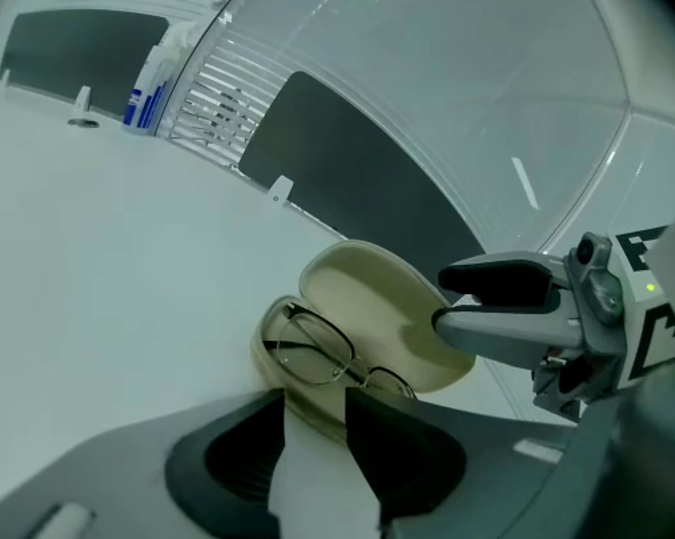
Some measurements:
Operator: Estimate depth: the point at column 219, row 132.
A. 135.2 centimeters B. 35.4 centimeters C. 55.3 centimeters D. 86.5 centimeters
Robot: B
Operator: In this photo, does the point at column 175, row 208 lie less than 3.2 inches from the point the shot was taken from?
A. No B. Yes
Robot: A
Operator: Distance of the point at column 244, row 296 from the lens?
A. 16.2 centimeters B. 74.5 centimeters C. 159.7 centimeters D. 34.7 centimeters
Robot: A
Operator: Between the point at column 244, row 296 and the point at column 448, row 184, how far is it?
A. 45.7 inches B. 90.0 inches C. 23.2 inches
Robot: C
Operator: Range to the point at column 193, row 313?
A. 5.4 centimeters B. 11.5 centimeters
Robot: B
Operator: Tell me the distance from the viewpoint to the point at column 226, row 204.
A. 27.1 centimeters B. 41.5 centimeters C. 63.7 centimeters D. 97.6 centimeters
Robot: A
